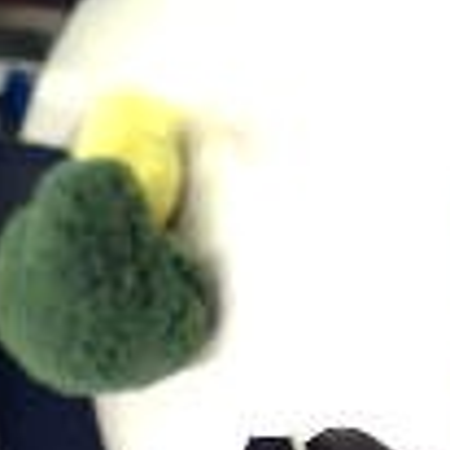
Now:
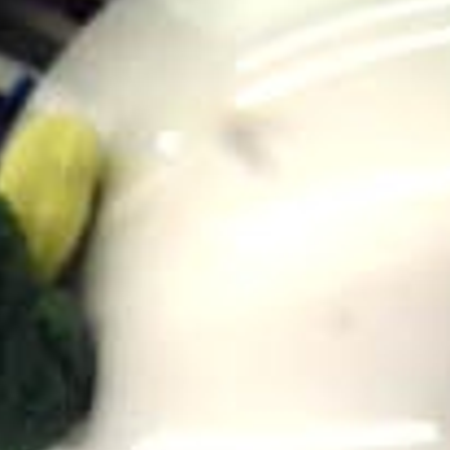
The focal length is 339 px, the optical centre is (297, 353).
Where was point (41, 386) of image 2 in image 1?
[185, 309]
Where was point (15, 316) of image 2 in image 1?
[155, 255]
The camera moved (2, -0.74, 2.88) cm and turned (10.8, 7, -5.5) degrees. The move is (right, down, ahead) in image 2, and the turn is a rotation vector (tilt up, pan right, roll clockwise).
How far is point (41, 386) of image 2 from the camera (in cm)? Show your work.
In image 1: (185, 309)
Lens distortion: too large to triangulate
Depth ~ 9.0 cm
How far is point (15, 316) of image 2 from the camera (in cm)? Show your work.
In image 1: (155, 255)
Lens distortion: too large to triangulate
Depth ~ 8.2 cm
